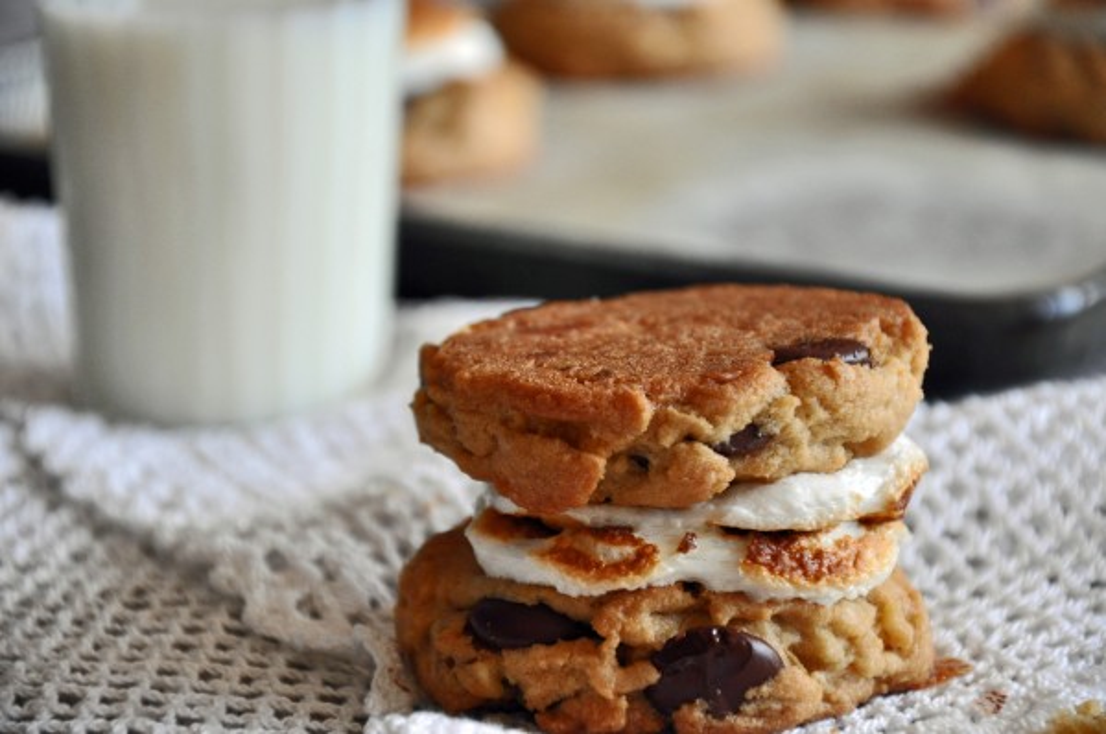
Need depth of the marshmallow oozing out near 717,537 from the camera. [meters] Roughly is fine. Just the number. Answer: 0.32
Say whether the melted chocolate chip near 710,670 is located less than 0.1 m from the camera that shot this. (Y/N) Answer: N
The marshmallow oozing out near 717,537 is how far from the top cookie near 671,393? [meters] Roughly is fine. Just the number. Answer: 0.02
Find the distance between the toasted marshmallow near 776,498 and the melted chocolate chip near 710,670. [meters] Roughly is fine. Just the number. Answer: 0.02
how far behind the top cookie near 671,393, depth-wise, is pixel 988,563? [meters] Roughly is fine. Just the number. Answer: 0.05
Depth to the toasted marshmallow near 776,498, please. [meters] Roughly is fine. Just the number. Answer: 0.32
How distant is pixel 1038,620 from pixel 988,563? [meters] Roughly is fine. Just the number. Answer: 0.02
